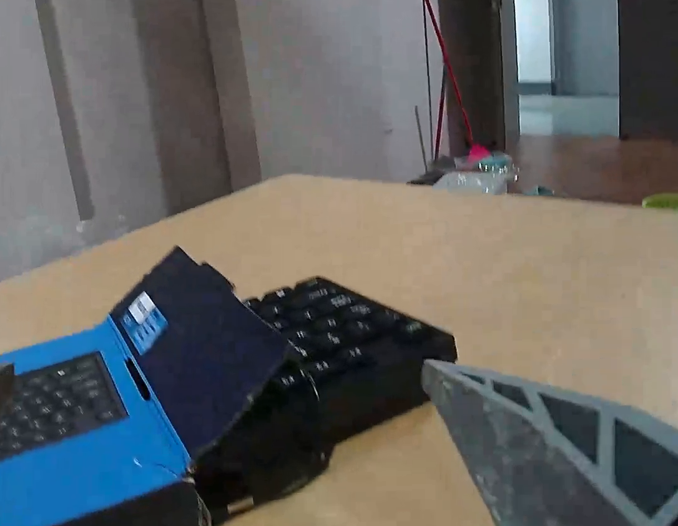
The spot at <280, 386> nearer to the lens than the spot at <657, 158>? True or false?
true
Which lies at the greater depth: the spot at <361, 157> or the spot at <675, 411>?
spot at <361, 157>
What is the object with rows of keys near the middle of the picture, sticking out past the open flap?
It is a black keyboard.
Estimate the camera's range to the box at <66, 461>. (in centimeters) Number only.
23.5
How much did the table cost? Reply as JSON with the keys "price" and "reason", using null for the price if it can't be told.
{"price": null, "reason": "The photo doesn't show what the table cost."}
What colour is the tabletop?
Light tan
